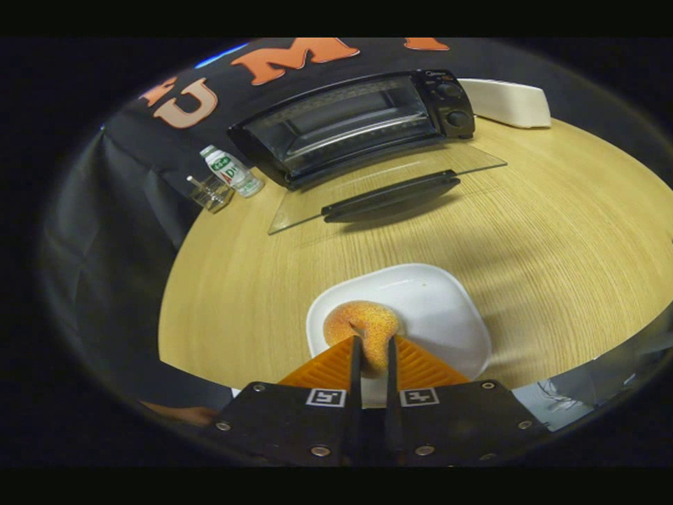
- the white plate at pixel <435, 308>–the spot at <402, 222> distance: 117 mm
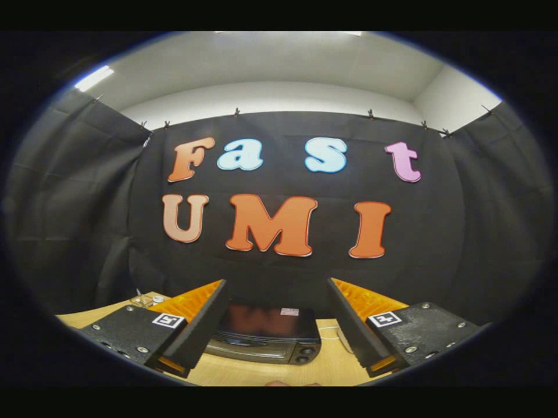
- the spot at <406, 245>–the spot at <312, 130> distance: 680 mm
